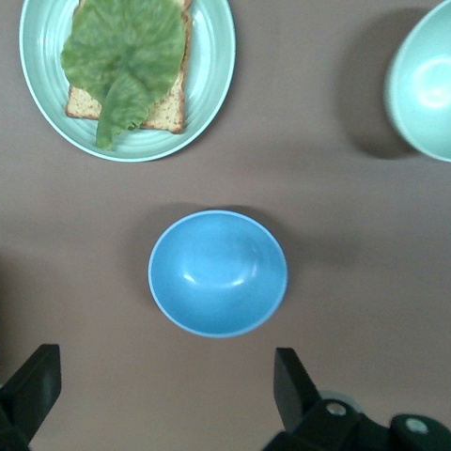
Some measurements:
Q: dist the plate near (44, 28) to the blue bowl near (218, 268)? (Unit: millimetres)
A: 296
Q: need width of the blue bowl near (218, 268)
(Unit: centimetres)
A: 13.4
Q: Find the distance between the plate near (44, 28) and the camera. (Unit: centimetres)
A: 34.2
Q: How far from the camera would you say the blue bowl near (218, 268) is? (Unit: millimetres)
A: 408
